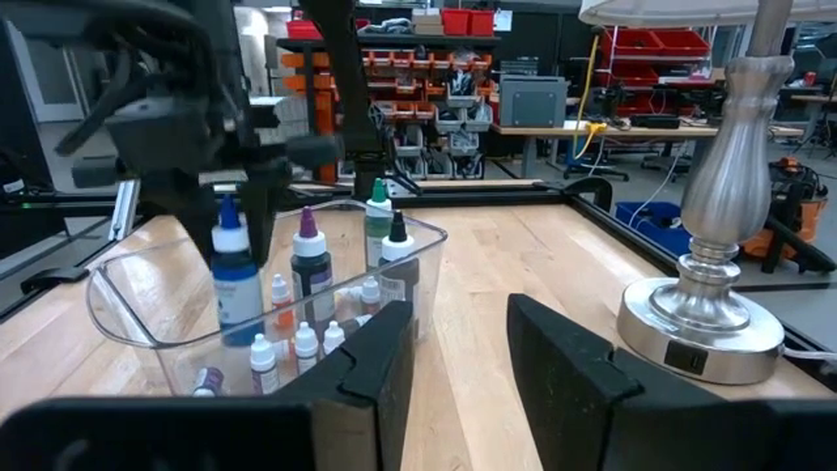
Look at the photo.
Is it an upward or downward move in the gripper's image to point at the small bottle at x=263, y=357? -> down
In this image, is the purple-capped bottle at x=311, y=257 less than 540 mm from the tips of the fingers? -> yes
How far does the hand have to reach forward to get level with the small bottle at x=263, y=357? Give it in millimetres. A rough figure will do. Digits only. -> 116
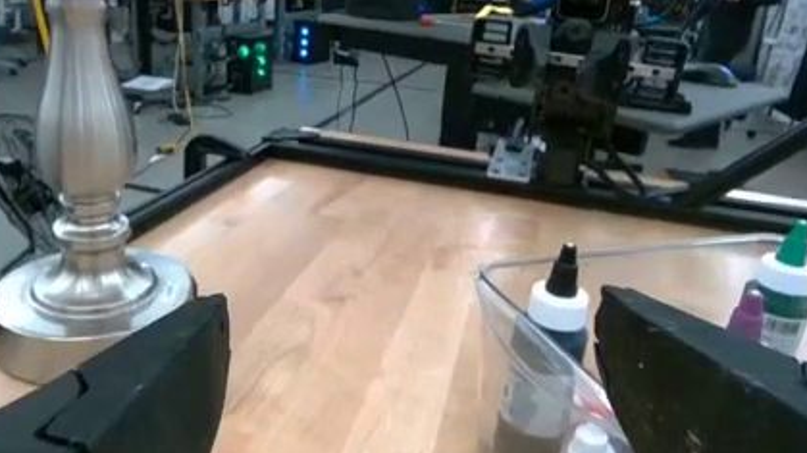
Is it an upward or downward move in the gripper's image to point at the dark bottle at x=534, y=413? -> down
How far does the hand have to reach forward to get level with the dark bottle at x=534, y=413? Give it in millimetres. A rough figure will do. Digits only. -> 141
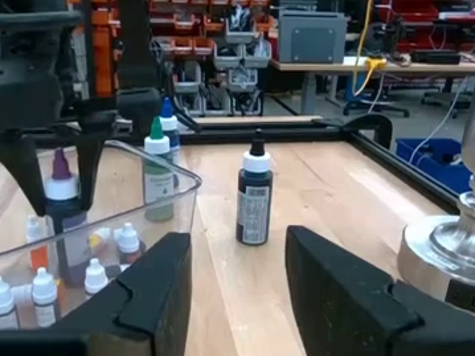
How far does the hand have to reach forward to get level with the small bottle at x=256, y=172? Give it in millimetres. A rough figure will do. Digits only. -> 290
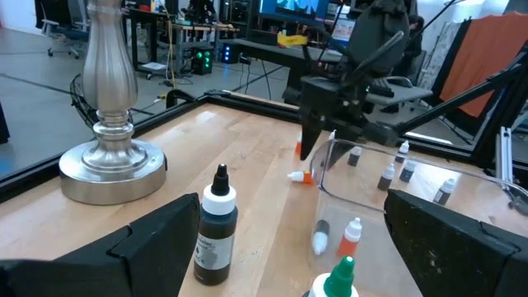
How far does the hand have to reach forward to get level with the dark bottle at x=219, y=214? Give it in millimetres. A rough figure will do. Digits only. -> 92
